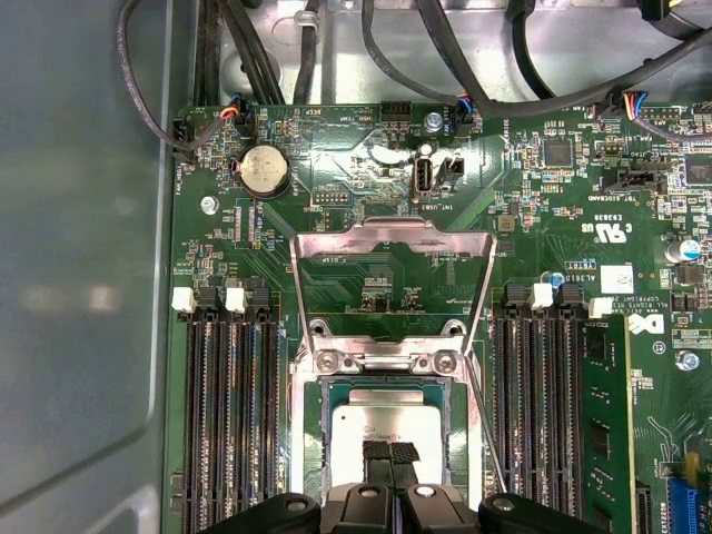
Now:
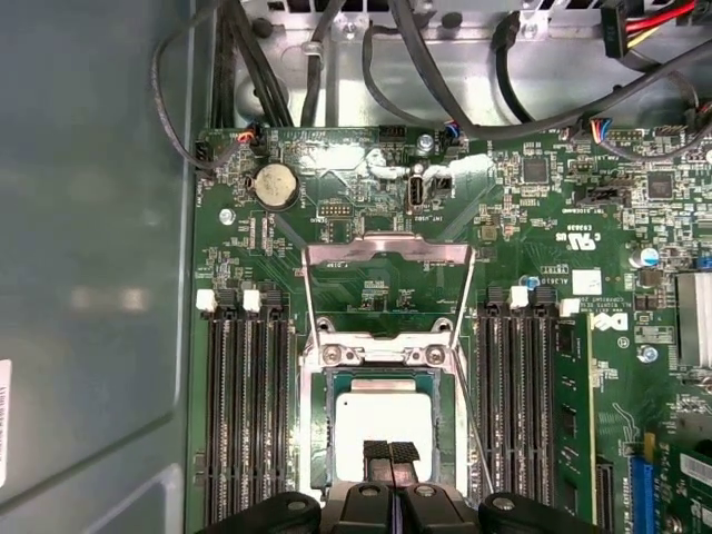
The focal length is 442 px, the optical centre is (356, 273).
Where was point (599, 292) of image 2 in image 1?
[630, 290]
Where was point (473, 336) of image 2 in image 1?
[488, 340]
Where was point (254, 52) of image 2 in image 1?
[240, 22]
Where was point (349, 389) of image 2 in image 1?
[347, 401]
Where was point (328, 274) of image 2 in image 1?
[324, 270]
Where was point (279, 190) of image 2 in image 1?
[268, 175]
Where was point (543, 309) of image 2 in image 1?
[569, 310]
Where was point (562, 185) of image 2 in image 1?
[588, 169]
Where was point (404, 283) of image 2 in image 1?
[409, 280]
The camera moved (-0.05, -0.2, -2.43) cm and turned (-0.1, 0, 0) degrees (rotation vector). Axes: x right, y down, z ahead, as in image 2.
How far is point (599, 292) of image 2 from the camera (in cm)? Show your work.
Same point in image 1: (630, 290)
Lens distortion: small
With the camera's turn undone = (630, 290) rotated by (0.1, 0, 0) degrees = (630, 289)
Disparity in x = 630 − 599 = 31 px
Pixels from centre = 630 − 356 = 274 px
Depth = (focal length × move right − pixels from centre × move ahead) ÷ disparity = (442 × (-0.05) − 274 × (-2.43)) ÷ 31 = (-22.1 − (-665.82)) ÷ 31 = 643.72 ÷ 31 = 20.8 cm
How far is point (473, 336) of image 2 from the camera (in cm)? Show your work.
Same point in image 1: (488, 340)
Lens distortion: small
With the camera's turn undone = (488, 340) rotated by (0.1, 0, 0) degrees = (488, 339)
Disparity in x = 488 − 473 = 15 px
Pixels from centre = 488 − 356 = 132 px
Depth = (focal length × move right − pixels from centre × move ahead) ÷ disparity = (442 × (-0.05) − 132 × (-2.43)) ÷ 15 = (-22.1 − (-320.76)) ÷ 15 = 298.66 ÷ 15 = 19.9 cm
